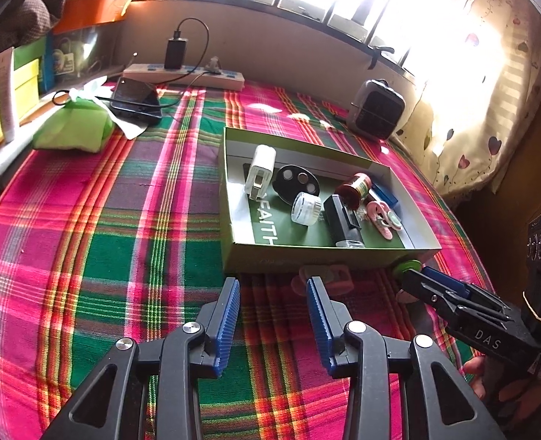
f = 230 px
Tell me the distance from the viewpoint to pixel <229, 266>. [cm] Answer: 14.6 centimeters
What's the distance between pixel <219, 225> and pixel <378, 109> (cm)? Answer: 43.9 centimeters
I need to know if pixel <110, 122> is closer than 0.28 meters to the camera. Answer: yes
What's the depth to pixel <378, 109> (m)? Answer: 0.418 meters
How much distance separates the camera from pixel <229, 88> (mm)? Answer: 406 millimeters
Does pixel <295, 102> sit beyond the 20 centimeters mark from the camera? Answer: yes
